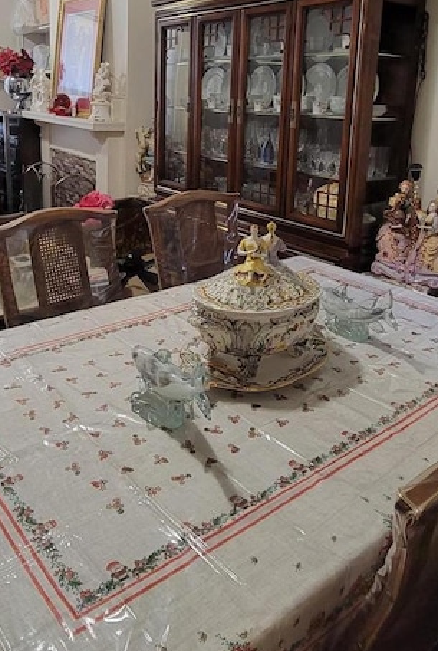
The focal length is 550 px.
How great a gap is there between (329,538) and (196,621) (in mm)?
223

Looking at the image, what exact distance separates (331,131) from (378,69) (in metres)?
0.32

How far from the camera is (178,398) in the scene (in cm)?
106

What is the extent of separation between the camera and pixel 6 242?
5.22 feet

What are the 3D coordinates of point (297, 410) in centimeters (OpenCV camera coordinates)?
(16, 15, 114)

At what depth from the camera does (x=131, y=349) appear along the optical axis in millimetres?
1347

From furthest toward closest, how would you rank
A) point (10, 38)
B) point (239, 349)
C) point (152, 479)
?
1. point (10, 38)
2. point (239, 349)
3. point (152, 479)

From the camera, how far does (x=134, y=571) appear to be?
809 mm

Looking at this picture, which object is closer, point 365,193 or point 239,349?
point 239,349

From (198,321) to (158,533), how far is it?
459 millimetres

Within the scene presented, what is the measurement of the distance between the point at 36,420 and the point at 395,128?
1.91 meters

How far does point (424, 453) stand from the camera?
3.41 ft

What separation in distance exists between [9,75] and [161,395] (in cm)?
491

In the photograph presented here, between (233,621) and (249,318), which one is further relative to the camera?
(249,318)

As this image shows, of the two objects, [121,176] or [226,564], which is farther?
[121,176]

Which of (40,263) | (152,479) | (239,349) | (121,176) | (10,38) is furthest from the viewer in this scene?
(10,38)

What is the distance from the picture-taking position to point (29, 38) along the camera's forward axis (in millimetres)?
5009

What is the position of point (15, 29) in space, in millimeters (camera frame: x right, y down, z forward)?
(-1987, -2884, 4921)

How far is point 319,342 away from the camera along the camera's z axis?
1.35 m

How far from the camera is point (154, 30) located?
3246 millimetres

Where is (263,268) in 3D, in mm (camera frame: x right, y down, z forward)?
(100, -137, 1205)

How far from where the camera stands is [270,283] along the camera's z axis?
120 centimetres

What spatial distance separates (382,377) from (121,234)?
2.03 metres
